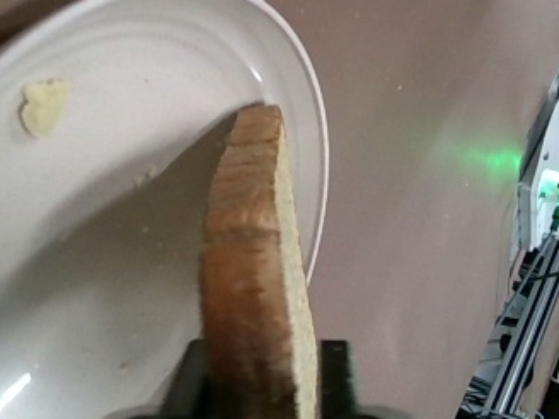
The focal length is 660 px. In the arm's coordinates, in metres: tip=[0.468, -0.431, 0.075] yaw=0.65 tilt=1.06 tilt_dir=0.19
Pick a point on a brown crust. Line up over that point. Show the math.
Brown crust: at (263, 276)
Going straight down, the gripper lands at: (78, 282)
Offset right in the image ≈ -0.005 m (as if seen from straight overhead; perspective puts the point's pixel right of the landing spot)
Offset up in the image ≈ 0.039 m
Image right, in the arm's axes = (cos(yaw), sin(yaw)) = (cos(0.65), sin(0.65)) = (0.796, 0.605)
Image up, in the arm's axes = (-sin(yaw), cos(yaw)) = (-0.605, 0.796)
Move = offset right × image right + offset up × image up = -0.005 × (0.796, 0.605) + 0.039 × (-0.605, 0.796) = (-0.028, 0.028) m
New position = tip + move = (0.468, -0.431) + (-0.028, 0.028) = (0.440, -0.403) m
Distance to move = √((-0.028)² + 0.028²) = 0.040 m
Already lined up (within 0.02 m)? 0.040 ≥ 0.02, so no
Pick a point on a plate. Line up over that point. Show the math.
Plate: at (17, 276)
Going straight down, the gripper lands at: (78, 282)
Offset right in the image ≈ -0.017 m
Offset up in the image ≈ 0.016 m
Image right, in the arm's axes = (cos(yaw), sin(yaw)) = (cos(0.65), sin(0.65)) = (0.796, 0.605)
Image up, in the arm's axes = (-sin(yaw), cos(yaw)) = (-0.605, 0.796)
Move = offset right × image right + offset up × image up = -0.017 × (0.796, 0.605) + 0.016 × (-0.605, 0.796) = (-0.023, 0.002) m
New position = tip + move = (0.468, -0.431) + (-0.023, 0.002) = (0.445, -0.429) m
Distance to move = √((-0.023)² + 0.002²) = 0.023 m
Already lined up (within 0.02 m)? 0.023 ≥ 0.02, so no
